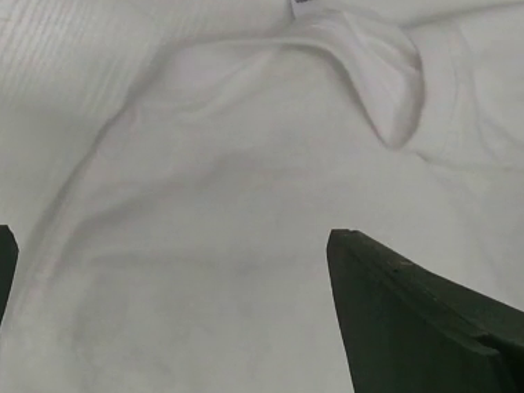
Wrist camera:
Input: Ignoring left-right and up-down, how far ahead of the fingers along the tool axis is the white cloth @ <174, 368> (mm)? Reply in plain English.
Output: The remaining forward travel before the fingers are even with the white cloth @ <174, 368> is 25mm.
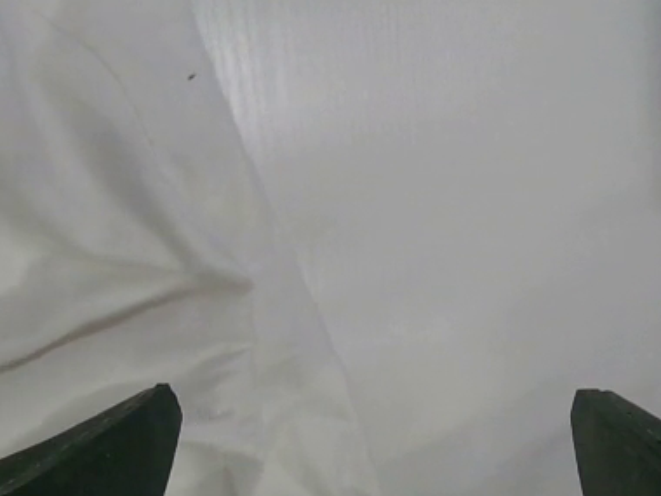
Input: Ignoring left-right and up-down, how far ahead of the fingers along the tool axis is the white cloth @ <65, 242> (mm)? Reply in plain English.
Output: The remaining forward travel before the fingers are even with the white cloth @ <65, 242> is 92mm.
